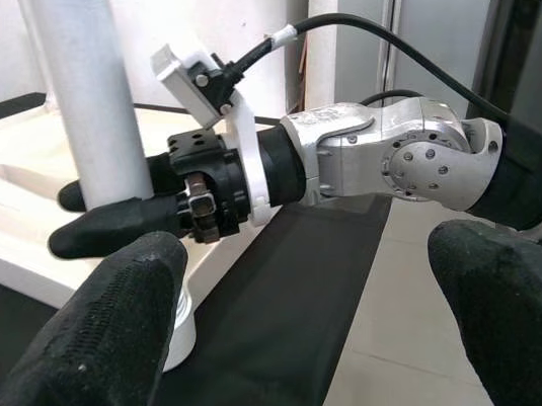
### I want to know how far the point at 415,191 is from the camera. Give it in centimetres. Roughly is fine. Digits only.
24

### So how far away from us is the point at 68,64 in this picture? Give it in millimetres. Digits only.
199

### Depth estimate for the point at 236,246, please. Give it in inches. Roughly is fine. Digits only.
15

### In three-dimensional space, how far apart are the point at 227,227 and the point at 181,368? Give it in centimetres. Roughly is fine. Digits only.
13

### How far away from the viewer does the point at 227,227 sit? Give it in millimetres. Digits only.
233

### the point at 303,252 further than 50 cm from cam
No

